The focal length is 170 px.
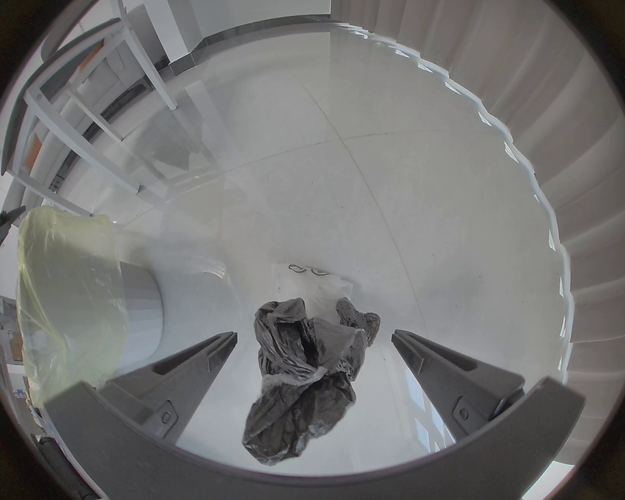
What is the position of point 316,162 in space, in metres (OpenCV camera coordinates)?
(0.009, -0.162, 0.287)

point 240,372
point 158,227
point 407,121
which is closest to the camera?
point 240,372

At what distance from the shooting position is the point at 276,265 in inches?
9.64

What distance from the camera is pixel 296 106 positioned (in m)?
0.334

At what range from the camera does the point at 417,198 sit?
0.876 feet

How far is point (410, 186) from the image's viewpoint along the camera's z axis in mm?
273

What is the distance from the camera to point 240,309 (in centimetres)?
23.1

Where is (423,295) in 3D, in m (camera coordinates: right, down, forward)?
(0.174, 0.070, 0.229)

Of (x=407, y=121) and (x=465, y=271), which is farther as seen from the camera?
(x=407, y=121)

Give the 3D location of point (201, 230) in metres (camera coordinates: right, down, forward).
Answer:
(-0.193, -0.035, 0.261)

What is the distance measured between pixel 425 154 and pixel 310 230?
310 millimetres

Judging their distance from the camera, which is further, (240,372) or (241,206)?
(241,206)

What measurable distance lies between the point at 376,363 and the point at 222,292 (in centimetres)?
25.3

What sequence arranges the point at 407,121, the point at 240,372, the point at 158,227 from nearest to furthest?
the point at 240,372 < the point at 158,227 < the point at 407,121

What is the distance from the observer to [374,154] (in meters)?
0.290

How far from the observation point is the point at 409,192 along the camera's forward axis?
0.886 ft

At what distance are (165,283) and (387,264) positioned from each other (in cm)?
37.8

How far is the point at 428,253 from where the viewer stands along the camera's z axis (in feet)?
0.800

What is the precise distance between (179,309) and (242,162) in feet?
0.957

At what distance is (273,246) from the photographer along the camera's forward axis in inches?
9.89

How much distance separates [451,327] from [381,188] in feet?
0.874

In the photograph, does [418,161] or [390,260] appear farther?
[418,161]

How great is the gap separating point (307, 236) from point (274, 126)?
10.65 inches
